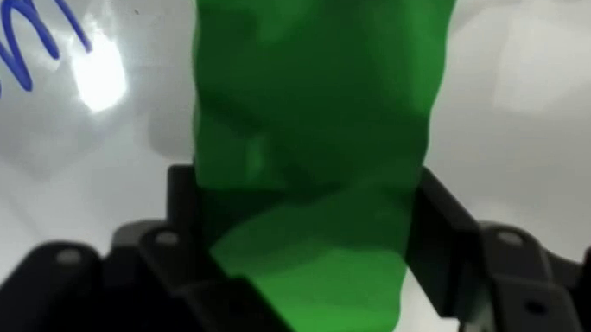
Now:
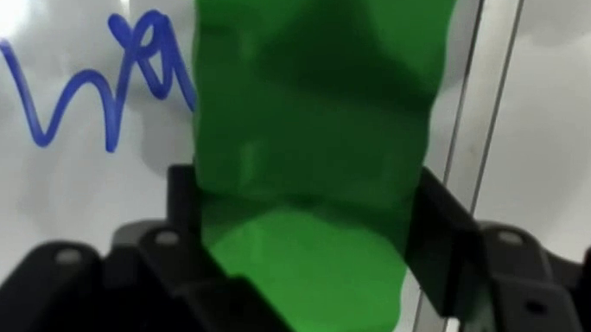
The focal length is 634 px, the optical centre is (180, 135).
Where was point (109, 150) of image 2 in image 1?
out of view
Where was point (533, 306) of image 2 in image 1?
on the gripper
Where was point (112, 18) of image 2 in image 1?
out of view
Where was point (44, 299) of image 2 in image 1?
on the gripper
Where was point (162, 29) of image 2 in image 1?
out of view
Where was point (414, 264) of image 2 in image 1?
on the gripper
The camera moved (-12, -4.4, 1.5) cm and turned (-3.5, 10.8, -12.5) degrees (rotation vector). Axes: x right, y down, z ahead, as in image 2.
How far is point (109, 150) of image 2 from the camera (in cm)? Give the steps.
In image 1: out of view, so can't triangulate
Depth by eye ≈ 22.9 cm
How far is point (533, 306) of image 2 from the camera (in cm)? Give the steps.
In image 1: it moves with the camera, so can't triangulate
Depth by eye ≈ 9.6 cm
